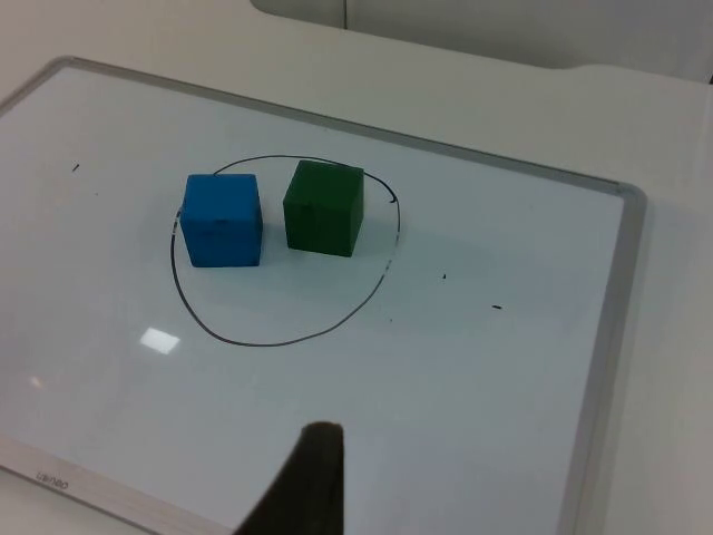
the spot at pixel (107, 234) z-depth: 532 millimetres
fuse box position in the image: can't see any fuse box
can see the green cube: yes
